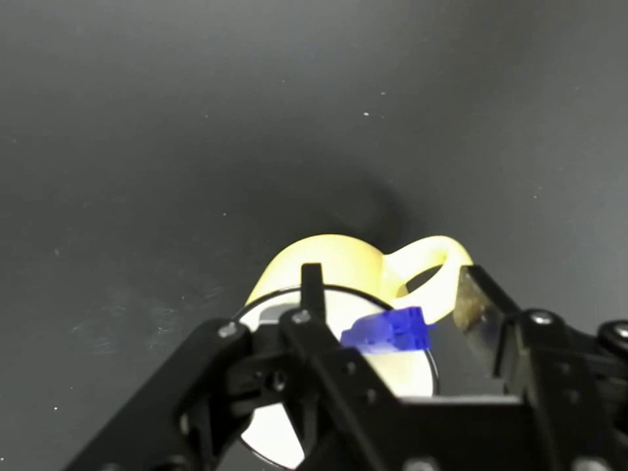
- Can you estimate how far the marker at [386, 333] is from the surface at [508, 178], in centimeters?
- Roughly 13.2 centimeters
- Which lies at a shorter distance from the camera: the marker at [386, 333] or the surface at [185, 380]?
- The surface at [185, 380]
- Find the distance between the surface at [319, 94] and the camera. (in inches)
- Roughly 9.9 inches
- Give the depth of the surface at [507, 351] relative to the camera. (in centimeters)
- Roughly 13.1 centimeters
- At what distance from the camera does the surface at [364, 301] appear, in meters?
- Roughly 0.190 meters
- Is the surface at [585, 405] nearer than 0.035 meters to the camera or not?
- Nope
